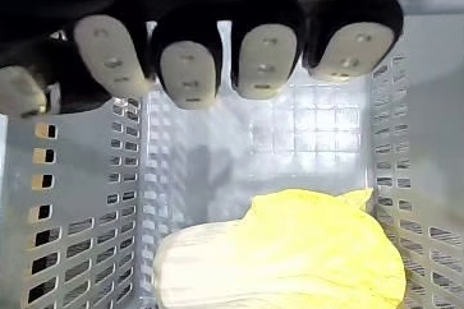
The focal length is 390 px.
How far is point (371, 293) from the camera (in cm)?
27.5
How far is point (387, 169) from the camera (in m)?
0.307
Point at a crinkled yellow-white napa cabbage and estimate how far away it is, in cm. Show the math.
Location: (279, 264)
Edge pixels: (155, 266), (403, 266)
Span in pixels = 403 - 155 = 248 px
True span ≈ 18.6 cm
Distance = focal length * true span / span in pixels = 390 * 18.6 / 248 = 29.3 cm
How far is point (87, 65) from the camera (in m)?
0.089
